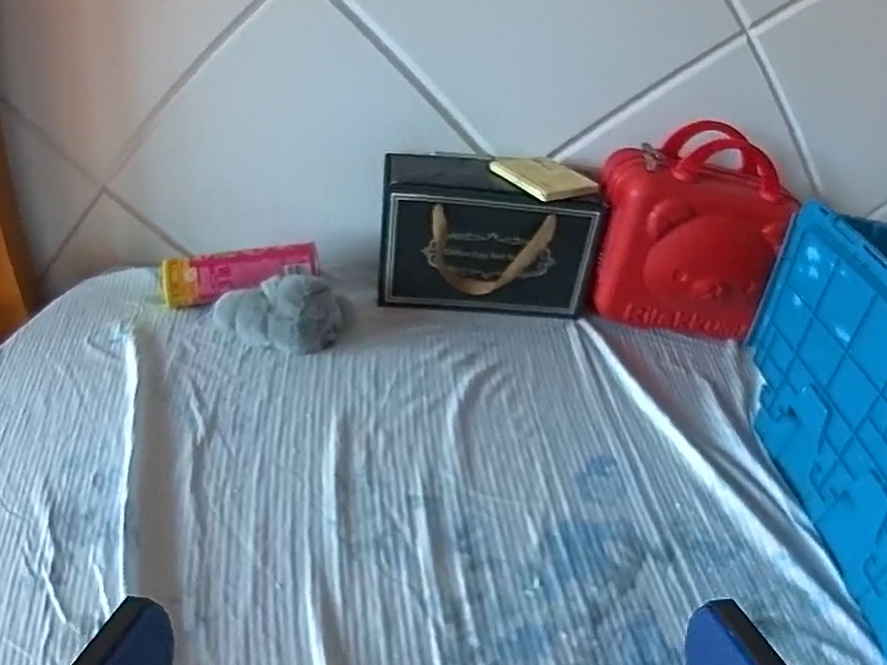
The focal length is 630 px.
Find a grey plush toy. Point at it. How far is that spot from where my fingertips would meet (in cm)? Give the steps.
Where the fingertips would meet: at (431, 585), depth ≈ 13.1 cm
Grey plush toy: at (287, 314), depth ≈ 71.5 cm
Forward = object depth - fingertip depth = 71.5 - 13.1 = 58.4 cm
Right of the fingertips ≈ -17.0 cm
Down from the fingertips ≈ -16.0 cm
Distance = sqrt(forward^2 + right^2 + down^2) = sqrt(58.4^2 + (-17.0)^2 + (-16.0)^2) = 62.9 cm
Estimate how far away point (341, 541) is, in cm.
56.7
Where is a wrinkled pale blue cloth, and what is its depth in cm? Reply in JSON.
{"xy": [384, 540], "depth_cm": 57.1}
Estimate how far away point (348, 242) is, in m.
0.89
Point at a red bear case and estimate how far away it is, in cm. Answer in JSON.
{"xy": [693, 261], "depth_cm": 73.7}
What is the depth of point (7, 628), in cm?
44.9
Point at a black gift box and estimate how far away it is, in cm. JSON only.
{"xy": [490, 251], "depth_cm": 77.3}
